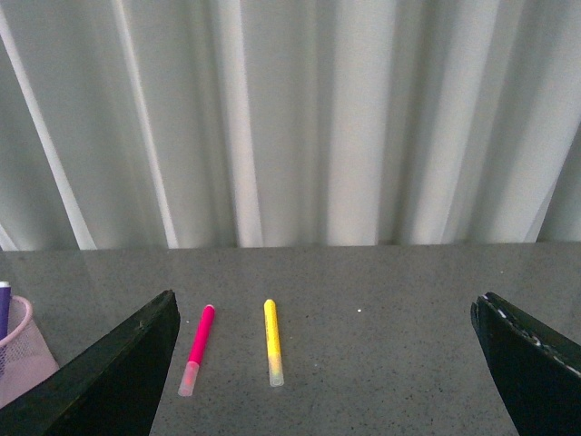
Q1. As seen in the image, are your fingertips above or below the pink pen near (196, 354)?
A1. above

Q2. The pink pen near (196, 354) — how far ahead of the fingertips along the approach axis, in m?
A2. approximately 0.219 meters

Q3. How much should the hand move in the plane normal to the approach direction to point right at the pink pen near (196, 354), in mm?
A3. 122 millimeters to the left; 285 millimeters down

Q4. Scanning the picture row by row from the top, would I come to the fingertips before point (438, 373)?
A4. yes

